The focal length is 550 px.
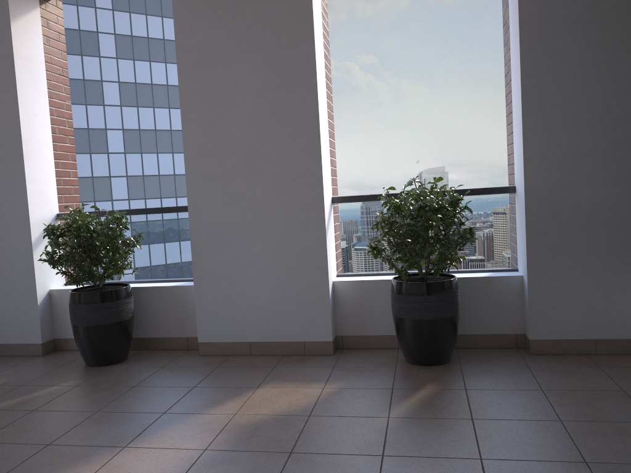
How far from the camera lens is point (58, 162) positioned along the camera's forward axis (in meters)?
4.56

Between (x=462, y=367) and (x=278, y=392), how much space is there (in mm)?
1158

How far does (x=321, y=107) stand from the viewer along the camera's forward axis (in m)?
3.80

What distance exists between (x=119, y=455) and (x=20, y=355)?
2337mm

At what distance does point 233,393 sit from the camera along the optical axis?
3.18 metres

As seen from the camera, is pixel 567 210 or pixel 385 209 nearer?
pixel 567 210

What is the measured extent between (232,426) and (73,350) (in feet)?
7.44

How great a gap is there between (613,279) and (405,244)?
4.34 ft

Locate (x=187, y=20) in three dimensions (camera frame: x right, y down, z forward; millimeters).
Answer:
(-899, -1516, 3824)

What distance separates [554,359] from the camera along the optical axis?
3430 mm

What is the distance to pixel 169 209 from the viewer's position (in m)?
4.32

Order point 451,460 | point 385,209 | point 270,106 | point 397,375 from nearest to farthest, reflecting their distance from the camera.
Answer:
point 451,460 → point 397,375 → point 270,106 → point 385,209

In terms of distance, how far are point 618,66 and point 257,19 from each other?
232 cm

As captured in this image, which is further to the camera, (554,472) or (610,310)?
(610,310)

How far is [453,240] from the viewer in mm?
3408

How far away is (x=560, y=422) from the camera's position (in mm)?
2534

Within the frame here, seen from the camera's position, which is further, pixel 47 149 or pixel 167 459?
pixel 47 149

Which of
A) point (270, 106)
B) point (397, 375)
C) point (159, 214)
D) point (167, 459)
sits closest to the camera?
point (167, 459)

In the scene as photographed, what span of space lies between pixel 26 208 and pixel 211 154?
1558 mm

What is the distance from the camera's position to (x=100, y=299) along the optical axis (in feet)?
12.4

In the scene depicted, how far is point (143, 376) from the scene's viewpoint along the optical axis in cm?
360

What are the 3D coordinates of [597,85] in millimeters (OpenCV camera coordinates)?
(1733, -930, 3360)

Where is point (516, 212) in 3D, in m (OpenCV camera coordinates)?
(1.41, -0.17, 3.84)
